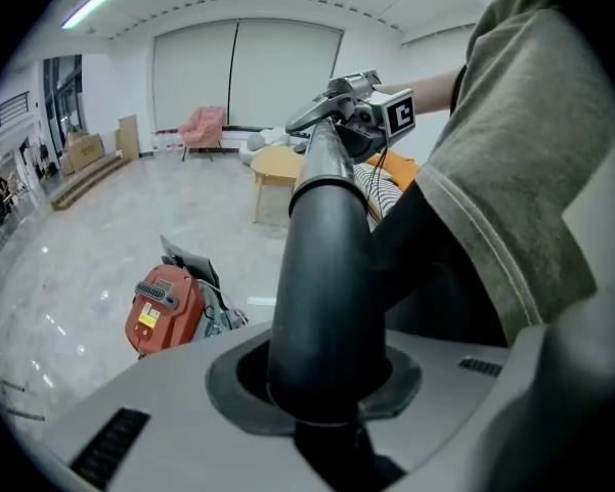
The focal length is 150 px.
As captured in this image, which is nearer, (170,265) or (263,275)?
(170,265)

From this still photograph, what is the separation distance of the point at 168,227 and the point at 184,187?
75.8 cm

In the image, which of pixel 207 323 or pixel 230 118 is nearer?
pixel 207 323

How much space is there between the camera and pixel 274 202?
5.028ft

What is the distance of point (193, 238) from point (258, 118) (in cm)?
263.6

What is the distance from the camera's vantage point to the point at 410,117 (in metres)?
0.167

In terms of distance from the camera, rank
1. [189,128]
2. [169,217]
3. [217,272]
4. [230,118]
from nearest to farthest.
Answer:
[217,272]
[169,217]
[189,128]
[230,118]

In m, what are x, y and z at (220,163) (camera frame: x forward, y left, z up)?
(2.108, 1.386, 1.326)

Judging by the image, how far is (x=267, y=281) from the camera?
0.903 meters

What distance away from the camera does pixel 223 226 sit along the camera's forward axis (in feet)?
3.800

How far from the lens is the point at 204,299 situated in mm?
408

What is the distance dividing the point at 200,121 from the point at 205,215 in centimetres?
224.8

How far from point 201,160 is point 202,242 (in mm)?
2120

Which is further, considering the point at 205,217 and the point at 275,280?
the point at 205,217

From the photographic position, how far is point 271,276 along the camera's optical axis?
93.2 centimetres

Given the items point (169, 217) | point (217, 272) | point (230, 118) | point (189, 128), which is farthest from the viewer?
point (230, 118)

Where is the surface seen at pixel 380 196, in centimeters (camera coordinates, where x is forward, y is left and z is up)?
(133.5, -67.8, 46.0)

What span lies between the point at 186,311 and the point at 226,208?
121.1 cm

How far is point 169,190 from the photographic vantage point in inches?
54.68

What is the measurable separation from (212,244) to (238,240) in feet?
0.639

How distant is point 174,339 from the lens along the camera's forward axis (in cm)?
28.2

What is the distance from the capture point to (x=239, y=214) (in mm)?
1301

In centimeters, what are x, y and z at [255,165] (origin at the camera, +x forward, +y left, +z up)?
(99.9, 37.1, 57.7)
